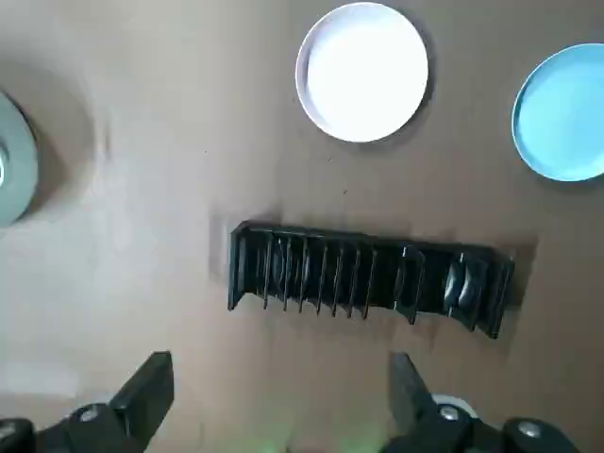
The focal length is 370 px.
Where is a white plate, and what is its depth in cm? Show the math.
Pixel: (361, 72)
Edge pixels: (295, 72), (428, 72)
Size in pixels = 428 - 295 = 133 px
True size ≈ 18.9 cm
Distance from the camera = focal length * true size / size in pixels = 370 * 18.9 / 133 = 52.6 cm
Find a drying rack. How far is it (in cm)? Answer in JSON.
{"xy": [368, 278], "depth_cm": 55.8}
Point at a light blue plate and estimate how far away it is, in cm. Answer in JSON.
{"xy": [566, 113], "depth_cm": 52.5}
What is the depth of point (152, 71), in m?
0.546
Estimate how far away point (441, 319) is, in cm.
60.8
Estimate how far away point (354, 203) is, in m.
0.574
